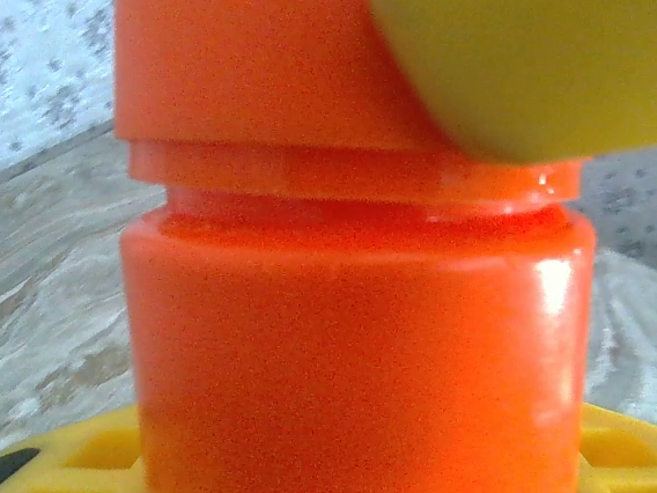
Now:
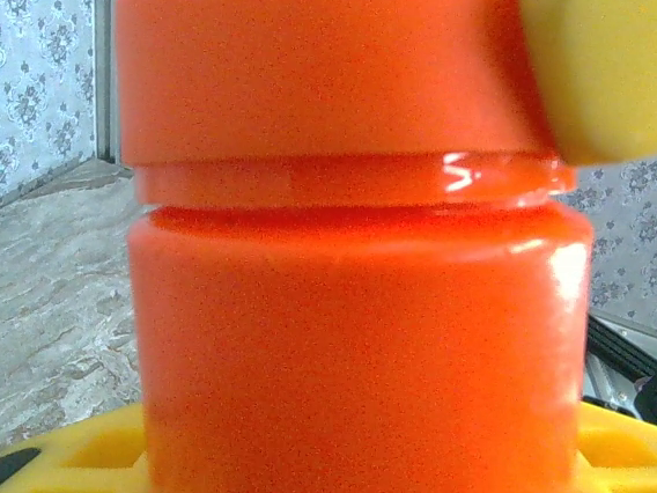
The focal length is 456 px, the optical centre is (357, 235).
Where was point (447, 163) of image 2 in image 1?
moved
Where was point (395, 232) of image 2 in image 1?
moved
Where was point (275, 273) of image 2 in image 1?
moved
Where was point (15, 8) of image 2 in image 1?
out of view
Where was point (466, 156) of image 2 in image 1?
moved
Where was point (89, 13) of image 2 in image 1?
out of view
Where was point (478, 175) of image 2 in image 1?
moved
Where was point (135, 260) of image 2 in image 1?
on the gripper
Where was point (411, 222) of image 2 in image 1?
moved
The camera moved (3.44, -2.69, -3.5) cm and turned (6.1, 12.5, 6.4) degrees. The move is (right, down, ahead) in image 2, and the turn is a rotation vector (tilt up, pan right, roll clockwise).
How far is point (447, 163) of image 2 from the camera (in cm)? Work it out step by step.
Match in image 1: it moved, so can't triangulate
Estimated depth ≈ 4.4 cm
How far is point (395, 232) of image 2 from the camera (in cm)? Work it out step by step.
Match in image 1: it moved, so can't triangulate
Estimated depth ≈ 4.4 cm
